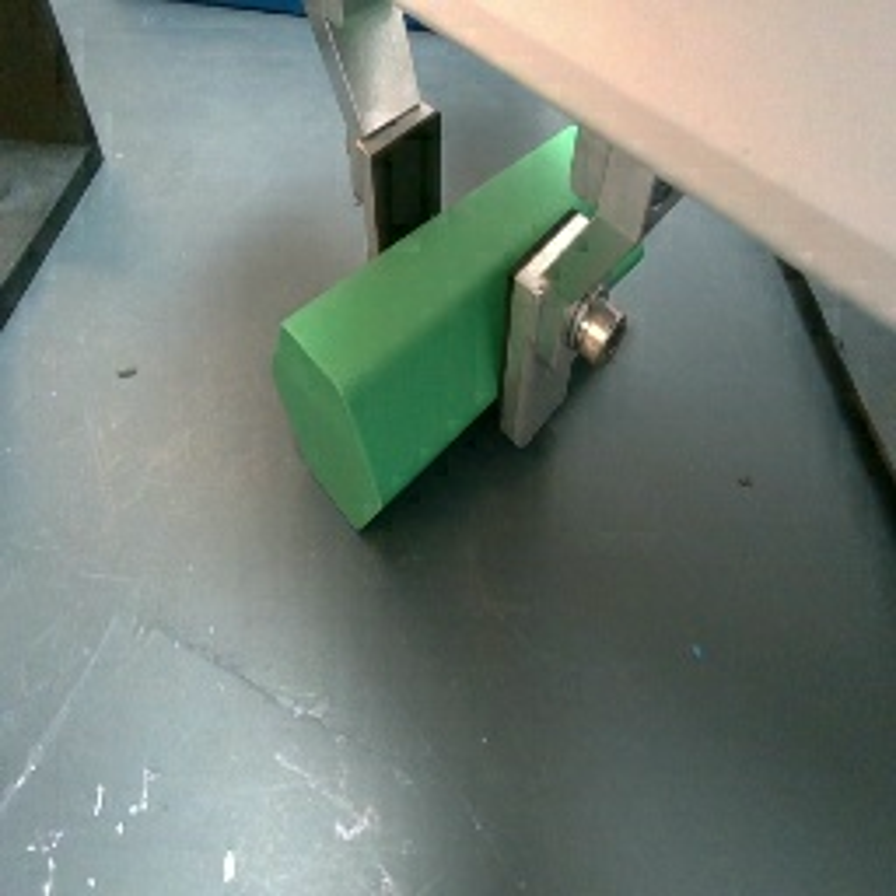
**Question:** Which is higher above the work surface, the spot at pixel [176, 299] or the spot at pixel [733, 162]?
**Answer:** the spot at pixel [733, 162]

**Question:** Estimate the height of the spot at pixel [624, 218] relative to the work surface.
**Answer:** around 0.053 metres

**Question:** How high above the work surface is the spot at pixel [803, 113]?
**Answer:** around 0.085 metres

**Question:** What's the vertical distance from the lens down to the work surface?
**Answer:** around 0.112 metres

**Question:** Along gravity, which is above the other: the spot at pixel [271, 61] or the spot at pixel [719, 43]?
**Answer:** the spot at pixel [719, 43]

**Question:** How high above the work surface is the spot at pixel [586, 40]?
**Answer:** around 0.083 metres

